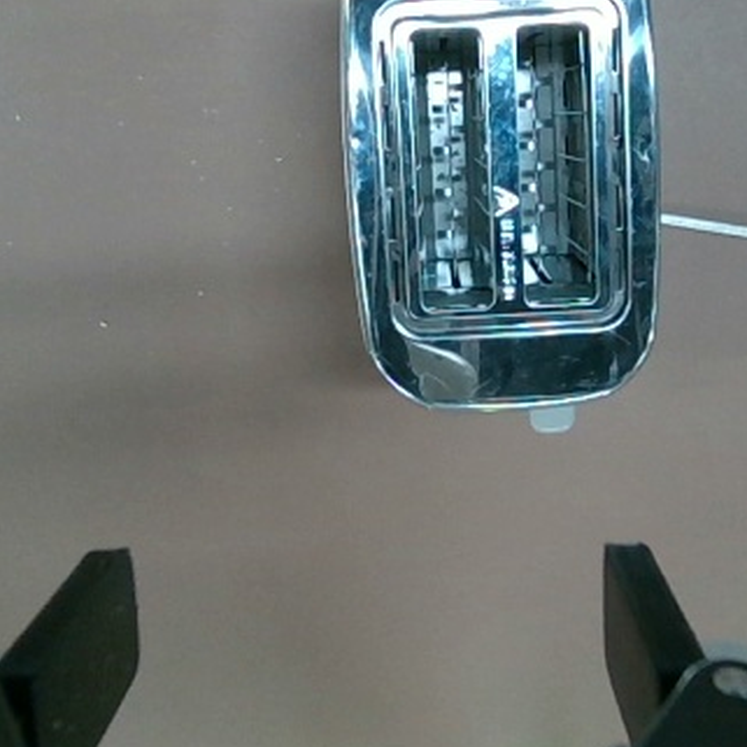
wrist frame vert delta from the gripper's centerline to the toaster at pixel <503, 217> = 1.5 inches up
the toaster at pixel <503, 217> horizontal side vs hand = Right
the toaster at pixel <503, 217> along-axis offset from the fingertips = 11.5 inches
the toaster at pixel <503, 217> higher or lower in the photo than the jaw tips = Higher
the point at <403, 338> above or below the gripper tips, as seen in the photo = Above
